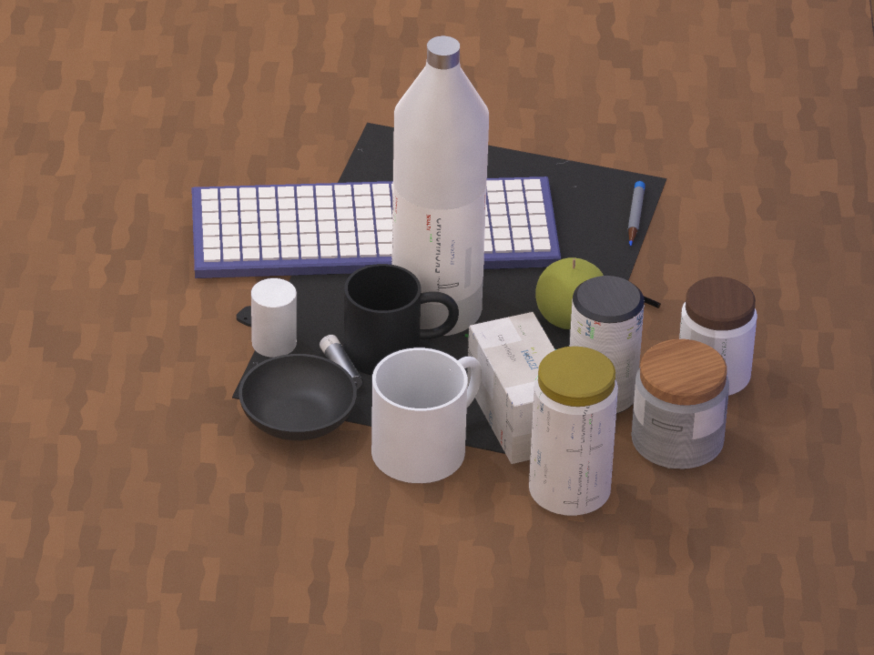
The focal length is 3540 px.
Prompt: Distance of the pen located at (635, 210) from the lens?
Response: Close to 3.53 m.

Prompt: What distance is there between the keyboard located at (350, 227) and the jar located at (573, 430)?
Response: About 0.45 m apart.

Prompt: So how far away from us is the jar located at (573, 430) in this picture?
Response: 3.13 m.

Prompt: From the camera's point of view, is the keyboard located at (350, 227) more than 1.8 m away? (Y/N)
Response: Y

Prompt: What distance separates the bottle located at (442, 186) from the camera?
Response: 3.27 m, roughly.

